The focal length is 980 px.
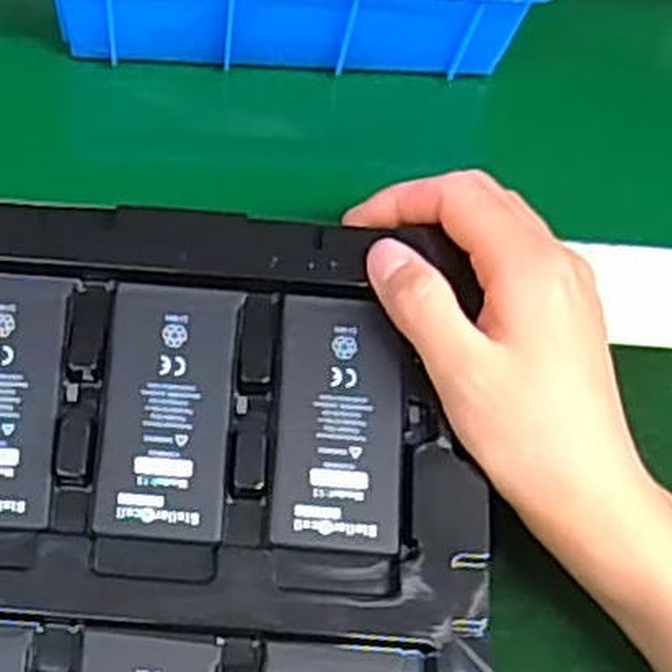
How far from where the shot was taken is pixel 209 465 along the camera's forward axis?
32.5 cm

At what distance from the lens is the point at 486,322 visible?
33.5cm

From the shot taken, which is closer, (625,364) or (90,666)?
(90,666)

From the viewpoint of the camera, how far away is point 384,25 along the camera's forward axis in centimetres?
40.6

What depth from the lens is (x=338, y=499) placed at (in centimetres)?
32.8

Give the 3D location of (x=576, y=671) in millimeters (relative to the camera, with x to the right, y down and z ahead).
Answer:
(85, 120, 357)

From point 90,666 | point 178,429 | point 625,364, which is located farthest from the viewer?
point 625,364

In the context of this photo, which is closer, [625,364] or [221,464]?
[221,464]

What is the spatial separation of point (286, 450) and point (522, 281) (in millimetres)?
94

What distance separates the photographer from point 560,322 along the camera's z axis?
327mm

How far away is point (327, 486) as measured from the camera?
1.078ft

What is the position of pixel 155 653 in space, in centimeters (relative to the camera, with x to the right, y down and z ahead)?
(-5.7, 10.1, 30.1)

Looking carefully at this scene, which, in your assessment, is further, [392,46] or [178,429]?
[392,46]

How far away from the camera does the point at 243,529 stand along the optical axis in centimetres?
32.1

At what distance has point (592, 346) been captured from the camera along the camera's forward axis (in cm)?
33.8

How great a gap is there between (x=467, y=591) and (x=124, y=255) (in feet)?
0.535

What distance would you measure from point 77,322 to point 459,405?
0.434 feet

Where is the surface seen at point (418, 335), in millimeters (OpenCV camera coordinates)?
(26, 0, 328)

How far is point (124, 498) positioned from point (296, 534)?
58 millimetres

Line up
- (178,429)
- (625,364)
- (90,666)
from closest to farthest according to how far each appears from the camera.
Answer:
(90,666) < (178,429) < (625,364)

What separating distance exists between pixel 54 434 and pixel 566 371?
0.168 metres

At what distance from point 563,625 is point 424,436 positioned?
9.0cm

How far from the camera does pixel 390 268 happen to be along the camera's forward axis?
0.340 m
